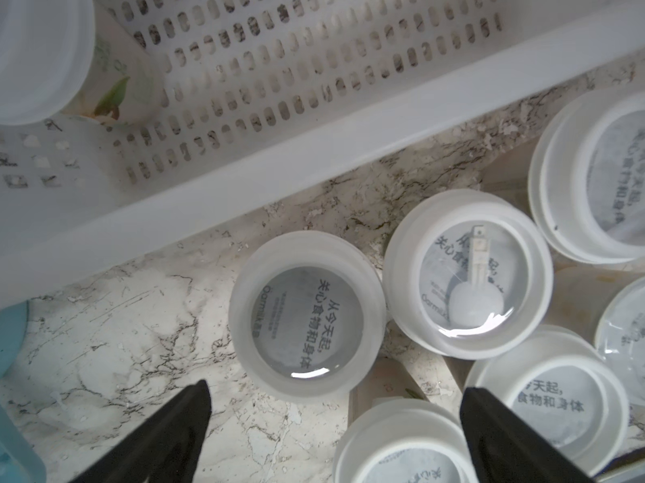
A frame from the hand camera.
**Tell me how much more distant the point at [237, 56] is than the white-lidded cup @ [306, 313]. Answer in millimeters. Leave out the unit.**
57

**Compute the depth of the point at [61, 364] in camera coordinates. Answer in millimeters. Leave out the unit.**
198

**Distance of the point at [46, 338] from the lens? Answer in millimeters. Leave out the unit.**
196

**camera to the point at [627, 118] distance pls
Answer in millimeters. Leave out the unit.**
102

